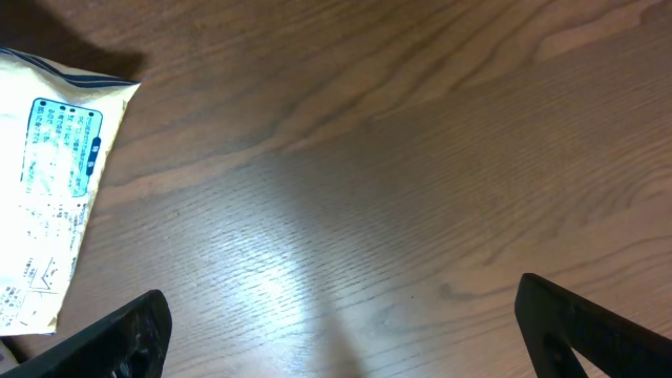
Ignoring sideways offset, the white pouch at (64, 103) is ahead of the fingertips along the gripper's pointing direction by 12.6 centimeters.
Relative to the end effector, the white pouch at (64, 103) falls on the left.
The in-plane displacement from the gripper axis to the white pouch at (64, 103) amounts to 15.7 centimeters left and 3.4 centimeters up.
